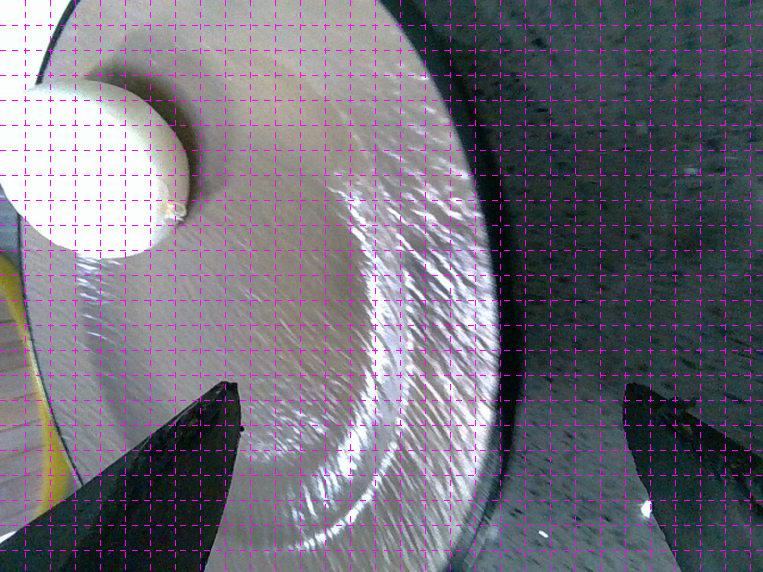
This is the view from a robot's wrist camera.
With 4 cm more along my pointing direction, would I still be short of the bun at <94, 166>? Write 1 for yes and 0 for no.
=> 1
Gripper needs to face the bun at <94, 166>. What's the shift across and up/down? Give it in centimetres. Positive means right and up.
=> -10, 3
